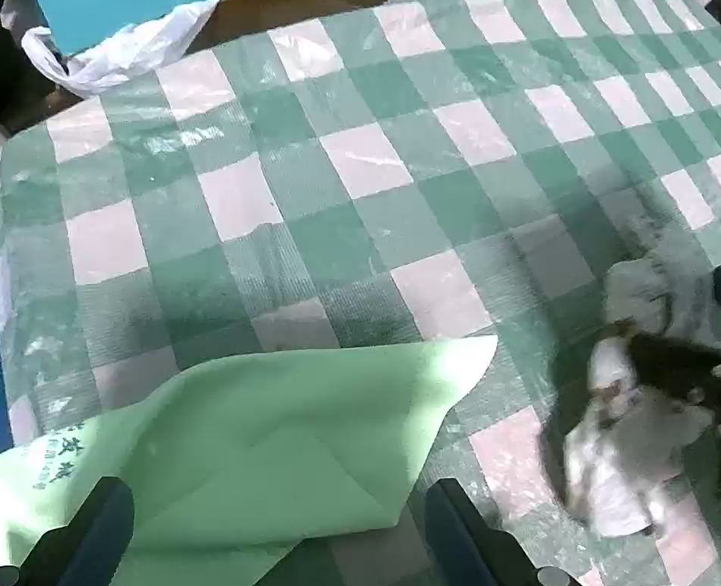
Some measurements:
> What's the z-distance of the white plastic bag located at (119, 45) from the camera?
0.310 m
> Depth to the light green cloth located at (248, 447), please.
0.141 m
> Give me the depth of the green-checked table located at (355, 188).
0.193 m
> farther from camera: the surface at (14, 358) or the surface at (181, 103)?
the surface at (181, 103)
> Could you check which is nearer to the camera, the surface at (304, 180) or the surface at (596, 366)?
the surface at (596, 366)
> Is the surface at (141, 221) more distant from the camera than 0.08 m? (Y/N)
Y
